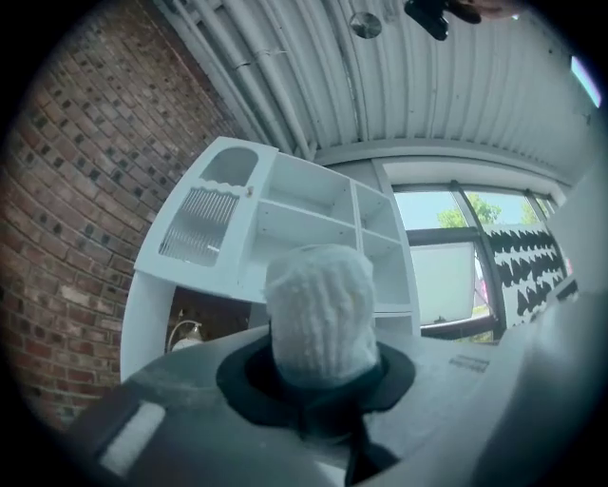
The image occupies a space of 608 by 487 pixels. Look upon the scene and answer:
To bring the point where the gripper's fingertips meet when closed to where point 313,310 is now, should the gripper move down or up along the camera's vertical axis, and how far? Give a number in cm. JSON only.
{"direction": "up", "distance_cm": 2.3}

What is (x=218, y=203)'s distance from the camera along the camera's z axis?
1.300 ft

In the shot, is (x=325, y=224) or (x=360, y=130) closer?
(x=325, y=224)

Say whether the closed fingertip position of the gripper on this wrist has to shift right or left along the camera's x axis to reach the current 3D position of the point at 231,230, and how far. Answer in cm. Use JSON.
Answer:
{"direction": "left", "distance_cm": 21.9}

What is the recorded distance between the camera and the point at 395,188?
1.40 meters

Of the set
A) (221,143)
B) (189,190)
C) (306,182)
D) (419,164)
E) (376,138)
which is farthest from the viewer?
(376,138)

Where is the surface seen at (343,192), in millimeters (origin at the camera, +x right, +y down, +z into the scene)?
(193, -289, 736)

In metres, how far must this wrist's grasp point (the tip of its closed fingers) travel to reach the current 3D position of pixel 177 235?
0.44

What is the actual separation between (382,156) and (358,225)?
3.905 ft

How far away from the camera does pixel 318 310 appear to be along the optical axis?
65 mm

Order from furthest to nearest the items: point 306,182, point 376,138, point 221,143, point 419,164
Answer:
1. point 376,138
2. point 419,164
3. point 306,182
4. point 221,143

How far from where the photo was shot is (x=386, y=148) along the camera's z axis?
114.9cm

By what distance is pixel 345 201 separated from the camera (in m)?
0.69

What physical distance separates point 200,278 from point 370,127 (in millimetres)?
1790

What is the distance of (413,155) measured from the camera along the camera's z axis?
1.13 m

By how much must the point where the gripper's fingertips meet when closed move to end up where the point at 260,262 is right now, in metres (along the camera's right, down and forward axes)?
(-0.215, 0.016, 0.508)

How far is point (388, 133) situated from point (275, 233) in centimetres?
156.8

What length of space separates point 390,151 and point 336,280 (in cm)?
166.4

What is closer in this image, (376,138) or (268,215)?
(268,215)

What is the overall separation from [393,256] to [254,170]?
733mm

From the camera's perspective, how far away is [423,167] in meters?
1.13

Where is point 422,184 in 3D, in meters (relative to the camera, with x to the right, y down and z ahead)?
(1.293, -0.704, 1.296)

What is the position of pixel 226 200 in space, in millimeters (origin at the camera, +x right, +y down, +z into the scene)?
(-255, -146, 408)

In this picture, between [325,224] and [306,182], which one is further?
[306,182]

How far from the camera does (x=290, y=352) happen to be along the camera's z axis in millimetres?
67

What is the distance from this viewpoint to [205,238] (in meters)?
0.35

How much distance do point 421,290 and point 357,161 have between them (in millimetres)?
1413
